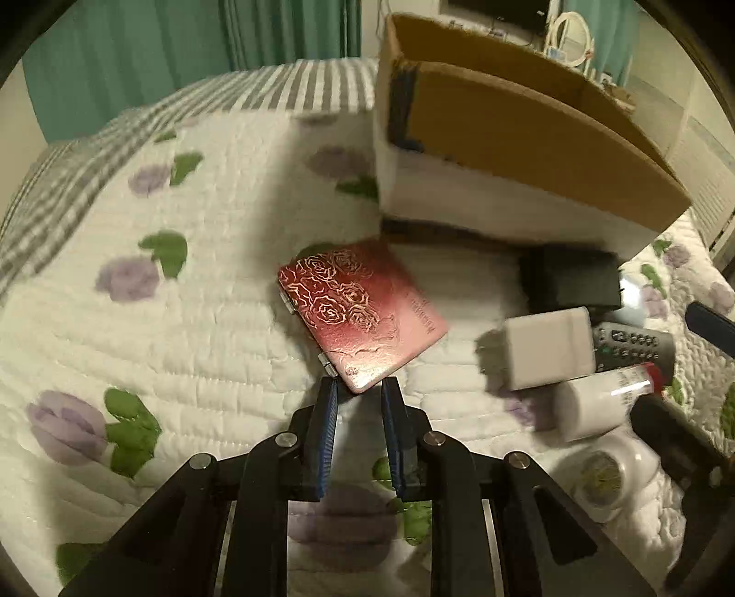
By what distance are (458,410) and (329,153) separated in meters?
0.20

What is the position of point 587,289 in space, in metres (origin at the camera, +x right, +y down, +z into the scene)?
(0.143, -0.015, 0.130)

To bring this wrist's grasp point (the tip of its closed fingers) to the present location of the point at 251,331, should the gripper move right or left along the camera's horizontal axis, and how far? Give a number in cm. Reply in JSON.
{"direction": "left", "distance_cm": 5.1}

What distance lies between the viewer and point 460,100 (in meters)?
0.08

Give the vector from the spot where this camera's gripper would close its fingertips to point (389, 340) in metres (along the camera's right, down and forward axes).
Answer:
(0.016, -0.022, 0.001)

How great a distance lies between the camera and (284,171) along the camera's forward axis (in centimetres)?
18.4

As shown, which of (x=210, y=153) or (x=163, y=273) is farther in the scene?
(x=210, y=153)

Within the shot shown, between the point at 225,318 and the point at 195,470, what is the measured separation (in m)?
0.08

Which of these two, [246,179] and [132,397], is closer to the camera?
[132,397]

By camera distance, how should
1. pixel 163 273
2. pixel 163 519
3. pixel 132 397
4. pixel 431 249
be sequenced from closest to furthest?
pixel 163 519 < pixel 132 397 < pixel 163 273 < pixel 431 249

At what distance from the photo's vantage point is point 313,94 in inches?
9.48

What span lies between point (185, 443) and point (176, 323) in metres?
0.06

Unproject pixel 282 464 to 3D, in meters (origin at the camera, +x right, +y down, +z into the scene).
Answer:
(-0.021, 0.043, 0.071)

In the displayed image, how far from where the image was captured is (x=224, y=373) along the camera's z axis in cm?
11.9

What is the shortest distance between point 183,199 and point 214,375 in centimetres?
13.4

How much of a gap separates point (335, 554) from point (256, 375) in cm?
8.8

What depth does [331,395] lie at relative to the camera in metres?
0.11

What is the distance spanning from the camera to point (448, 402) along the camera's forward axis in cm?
12.7

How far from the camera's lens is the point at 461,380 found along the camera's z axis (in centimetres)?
13.3

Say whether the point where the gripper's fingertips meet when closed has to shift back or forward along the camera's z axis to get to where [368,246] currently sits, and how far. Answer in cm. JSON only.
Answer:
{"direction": "forward", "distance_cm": 2.3}

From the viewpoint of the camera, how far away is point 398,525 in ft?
0.32

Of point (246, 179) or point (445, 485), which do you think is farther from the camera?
point (246, 179)

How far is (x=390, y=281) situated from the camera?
0.480 feet

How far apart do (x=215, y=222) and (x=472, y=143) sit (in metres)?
0.15

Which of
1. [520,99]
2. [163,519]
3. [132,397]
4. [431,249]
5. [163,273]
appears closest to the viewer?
[163,519]

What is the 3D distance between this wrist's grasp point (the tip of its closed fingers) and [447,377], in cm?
4.6

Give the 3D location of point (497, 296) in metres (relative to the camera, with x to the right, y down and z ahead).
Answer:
(0.088, -0.011, 0.161)
